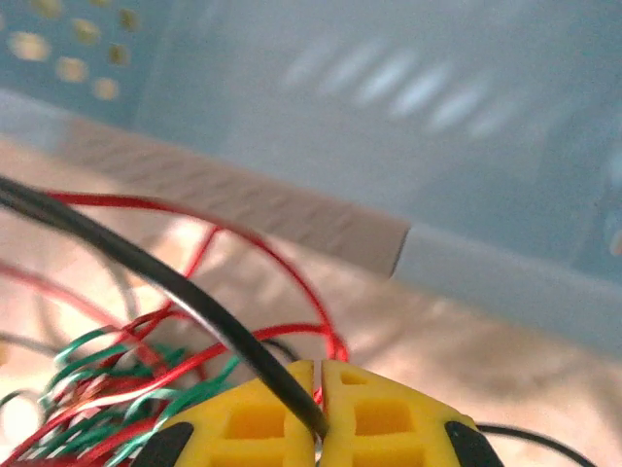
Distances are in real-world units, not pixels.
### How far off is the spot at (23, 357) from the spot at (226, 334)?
19.0 cm.

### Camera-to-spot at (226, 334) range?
5.5 cm.

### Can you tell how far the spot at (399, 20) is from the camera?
14.9 cm.

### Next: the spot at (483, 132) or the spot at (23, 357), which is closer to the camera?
The spot at (483, 132).

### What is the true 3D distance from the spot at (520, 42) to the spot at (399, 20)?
4.5 cm.

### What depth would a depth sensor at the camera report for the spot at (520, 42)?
13.7 cm.

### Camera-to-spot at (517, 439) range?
13.1 cm.

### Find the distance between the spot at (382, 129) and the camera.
14.8 cm.

